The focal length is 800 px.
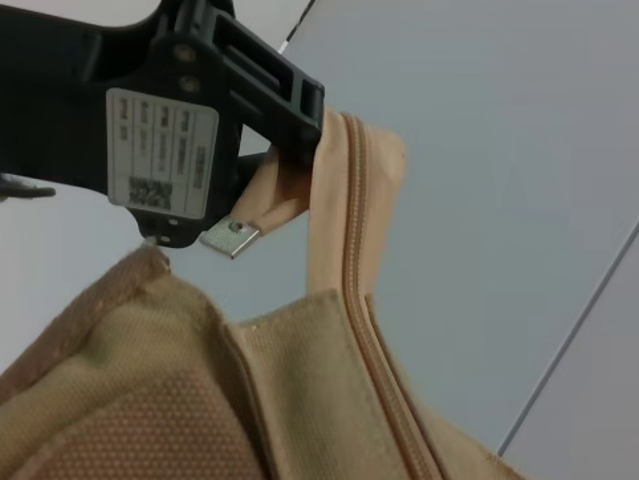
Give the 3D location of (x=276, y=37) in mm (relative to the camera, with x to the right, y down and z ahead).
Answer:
(-42, -195, 786)

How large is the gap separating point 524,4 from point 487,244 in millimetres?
212

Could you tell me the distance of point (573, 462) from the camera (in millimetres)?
487

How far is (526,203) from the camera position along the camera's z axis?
579 mm

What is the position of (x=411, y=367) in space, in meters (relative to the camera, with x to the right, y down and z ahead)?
(0.066, 0.092, 0.571)

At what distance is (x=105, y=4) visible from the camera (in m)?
0.68

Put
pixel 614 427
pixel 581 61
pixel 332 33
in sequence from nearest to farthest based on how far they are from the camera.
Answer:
pixel 614 427
pixel 581 61
pixel 332 33

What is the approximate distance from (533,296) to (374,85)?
0.26 metres

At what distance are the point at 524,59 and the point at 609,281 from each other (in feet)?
0.67

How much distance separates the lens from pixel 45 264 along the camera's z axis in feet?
2.36

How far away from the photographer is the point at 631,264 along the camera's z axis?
52.1 cm

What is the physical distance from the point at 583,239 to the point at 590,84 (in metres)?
0.12

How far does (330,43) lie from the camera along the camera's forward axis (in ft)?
2.53

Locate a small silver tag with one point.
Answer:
(232, 236)

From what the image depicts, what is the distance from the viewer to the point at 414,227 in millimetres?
623

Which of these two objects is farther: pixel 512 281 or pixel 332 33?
pixel 332 33

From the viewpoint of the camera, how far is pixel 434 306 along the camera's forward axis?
583 millimetres

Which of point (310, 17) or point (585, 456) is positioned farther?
point (310, 17)
